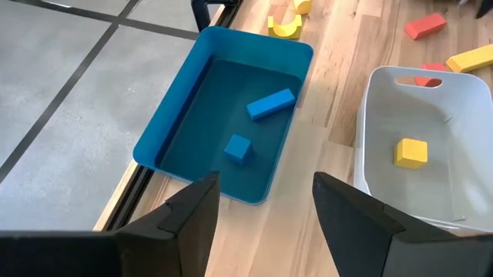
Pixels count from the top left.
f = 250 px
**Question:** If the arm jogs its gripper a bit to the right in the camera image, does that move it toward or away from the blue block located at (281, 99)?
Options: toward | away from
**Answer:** toward

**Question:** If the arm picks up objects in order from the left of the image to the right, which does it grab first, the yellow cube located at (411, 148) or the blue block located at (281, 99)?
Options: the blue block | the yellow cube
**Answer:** the blue block

